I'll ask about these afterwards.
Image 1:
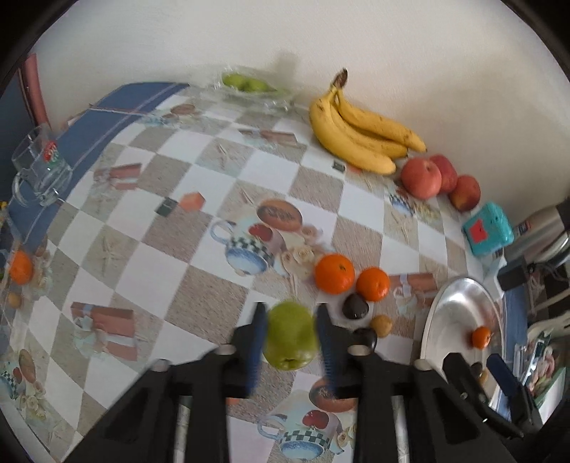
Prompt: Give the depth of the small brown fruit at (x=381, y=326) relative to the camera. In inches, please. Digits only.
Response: 7.7

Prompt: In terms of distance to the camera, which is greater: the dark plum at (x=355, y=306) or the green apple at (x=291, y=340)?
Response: dark plum

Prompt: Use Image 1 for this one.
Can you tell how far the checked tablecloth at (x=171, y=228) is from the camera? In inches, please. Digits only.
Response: 8.4

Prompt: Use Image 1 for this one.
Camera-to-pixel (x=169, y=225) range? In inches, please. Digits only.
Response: 8.4

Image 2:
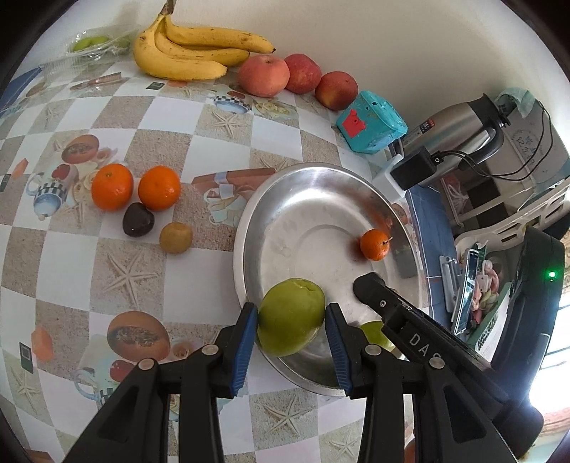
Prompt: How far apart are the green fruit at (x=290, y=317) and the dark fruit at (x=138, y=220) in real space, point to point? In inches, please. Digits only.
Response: 5.1

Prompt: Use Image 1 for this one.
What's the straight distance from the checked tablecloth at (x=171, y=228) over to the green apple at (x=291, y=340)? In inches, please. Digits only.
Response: 7.0

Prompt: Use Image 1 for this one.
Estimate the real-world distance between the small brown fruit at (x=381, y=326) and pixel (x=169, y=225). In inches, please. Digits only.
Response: 9.7

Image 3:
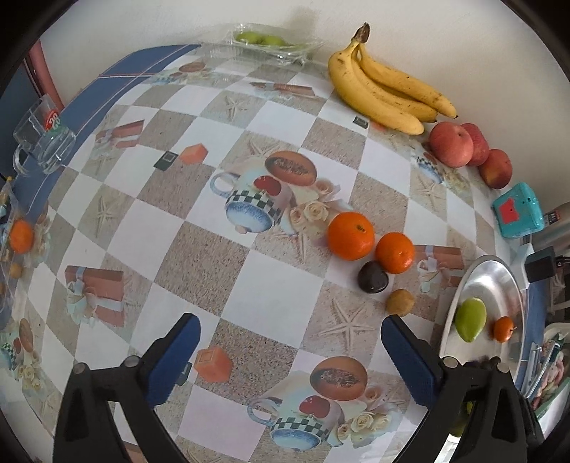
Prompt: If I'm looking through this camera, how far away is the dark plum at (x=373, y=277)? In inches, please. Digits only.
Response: 6.6

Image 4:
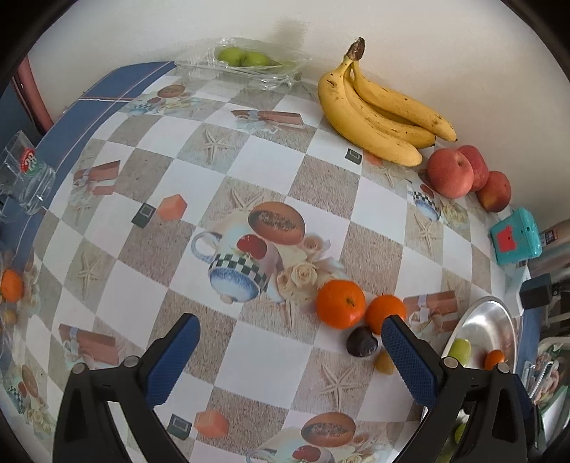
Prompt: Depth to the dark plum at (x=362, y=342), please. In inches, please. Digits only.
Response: 6.3

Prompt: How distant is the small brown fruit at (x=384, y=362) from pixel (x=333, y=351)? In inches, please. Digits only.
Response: 1.8

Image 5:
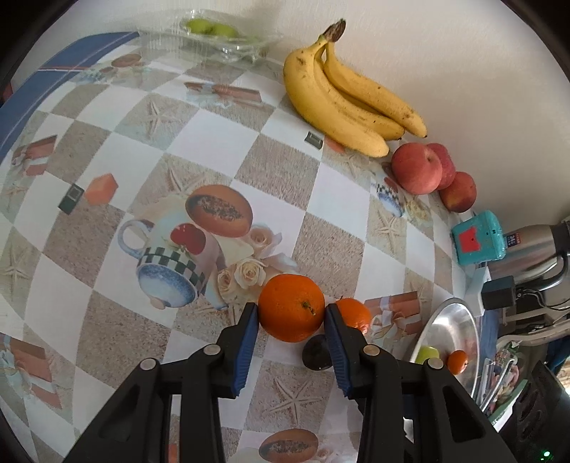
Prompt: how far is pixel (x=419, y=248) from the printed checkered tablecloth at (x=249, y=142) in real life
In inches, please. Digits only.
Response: 9.1

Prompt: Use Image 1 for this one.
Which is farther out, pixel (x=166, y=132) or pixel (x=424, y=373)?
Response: pixel (x=166, y=132)

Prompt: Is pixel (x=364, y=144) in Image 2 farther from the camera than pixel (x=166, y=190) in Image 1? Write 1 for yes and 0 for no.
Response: 1

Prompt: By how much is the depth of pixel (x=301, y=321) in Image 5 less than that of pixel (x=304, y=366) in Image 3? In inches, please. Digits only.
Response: 1.9

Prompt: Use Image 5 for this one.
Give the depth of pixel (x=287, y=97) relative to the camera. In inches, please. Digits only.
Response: 9.0

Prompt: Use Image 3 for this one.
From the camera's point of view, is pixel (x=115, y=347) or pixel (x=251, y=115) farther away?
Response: pixel (x=251, y=115)

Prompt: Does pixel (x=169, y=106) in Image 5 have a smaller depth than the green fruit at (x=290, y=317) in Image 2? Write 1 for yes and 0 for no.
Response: 0

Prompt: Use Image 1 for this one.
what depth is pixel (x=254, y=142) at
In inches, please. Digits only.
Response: 11.5

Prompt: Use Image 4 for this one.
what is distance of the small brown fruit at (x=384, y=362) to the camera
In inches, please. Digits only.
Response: 6.2

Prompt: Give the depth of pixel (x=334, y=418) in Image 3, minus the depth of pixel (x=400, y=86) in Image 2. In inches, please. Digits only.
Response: -7.9

